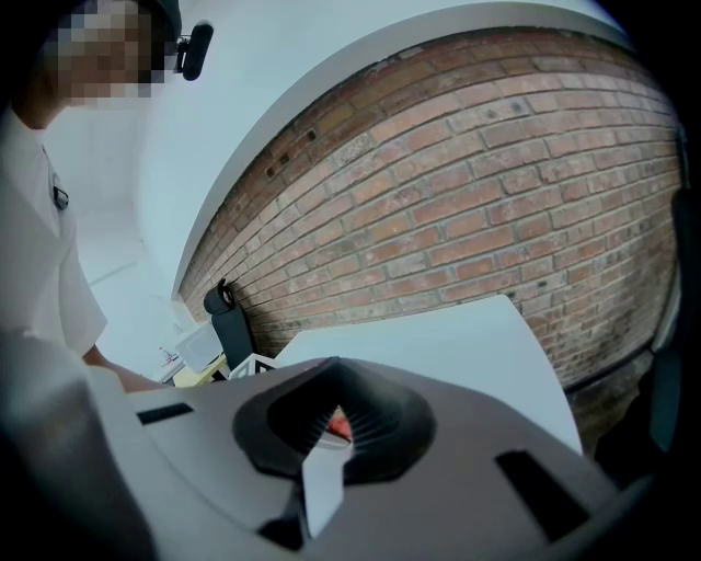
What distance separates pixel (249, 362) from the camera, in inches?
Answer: 7.2 in.
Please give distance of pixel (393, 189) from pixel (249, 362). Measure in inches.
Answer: 17.9 in.
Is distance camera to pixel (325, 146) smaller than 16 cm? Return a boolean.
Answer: False
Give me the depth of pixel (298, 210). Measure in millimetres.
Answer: 496 mm.
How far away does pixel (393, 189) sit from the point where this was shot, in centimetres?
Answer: 37.7 cm.
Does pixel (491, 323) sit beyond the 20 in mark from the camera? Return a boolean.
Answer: False
